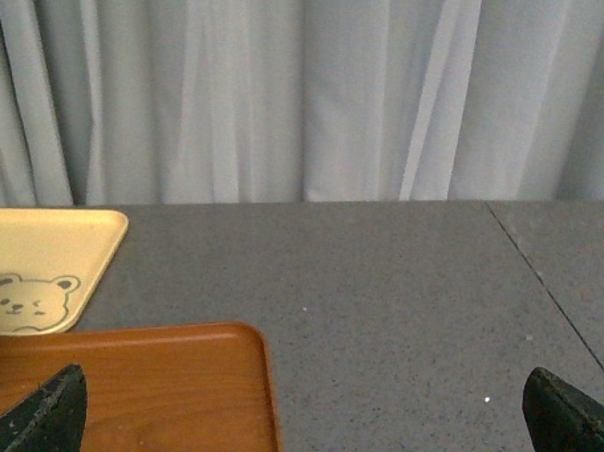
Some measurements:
Question: Depth estimate for the spot at [503, 374], please.
[A] 43.9cm [B] 91.0cm [C] 188.8cm [D] 21.1cm
Answer: [A] 43.9cm

Question: So is the spot at [178, 215] further from the camera than 100cm, would you say?
[A] Yes [B] No
Answer: [B] No

Question: I wonder if the spot at [463, 329] is further away from the camera than the spot at [551, 85].
[A] No [B] Yes
Answer: [A] No

Question: ok so the spot at [364, 280] and the spot at [185, 395], which one is further away from the camera in this shot
[A] the spot at [364, 280] [B] the spot at [185, 395]
Answer: [A] the spot at [364, 280]

